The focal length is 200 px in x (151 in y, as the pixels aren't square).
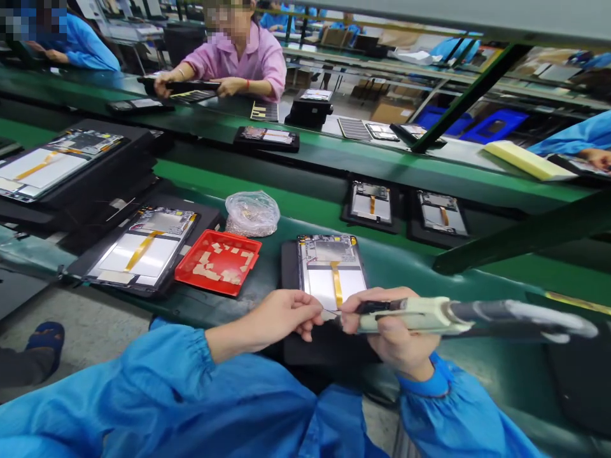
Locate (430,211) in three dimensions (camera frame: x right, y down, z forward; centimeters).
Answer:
(34.6, -6.6, 64.2)

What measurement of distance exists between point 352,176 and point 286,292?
0.594 metres

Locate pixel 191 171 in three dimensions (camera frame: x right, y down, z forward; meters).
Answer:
(-0.324, -0.218, 0.524)

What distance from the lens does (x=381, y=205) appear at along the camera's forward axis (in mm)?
621

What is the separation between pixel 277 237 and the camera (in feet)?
1.578

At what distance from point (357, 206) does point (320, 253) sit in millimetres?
272

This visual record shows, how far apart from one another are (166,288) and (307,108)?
1.004 meters

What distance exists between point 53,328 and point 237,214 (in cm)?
124.8

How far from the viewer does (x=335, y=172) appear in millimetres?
734

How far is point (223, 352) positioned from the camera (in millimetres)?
212

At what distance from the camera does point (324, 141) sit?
33.66 inches

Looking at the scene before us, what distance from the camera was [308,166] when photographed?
733 mm

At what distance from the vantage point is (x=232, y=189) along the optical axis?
541 mm

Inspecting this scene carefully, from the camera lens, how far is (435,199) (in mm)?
688

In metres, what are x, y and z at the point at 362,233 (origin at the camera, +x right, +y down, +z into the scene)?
(0.140, 0.014, 0.552)

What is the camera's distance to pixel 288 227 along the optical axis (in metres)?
0.506

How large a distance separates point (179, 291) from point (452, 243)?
658mm
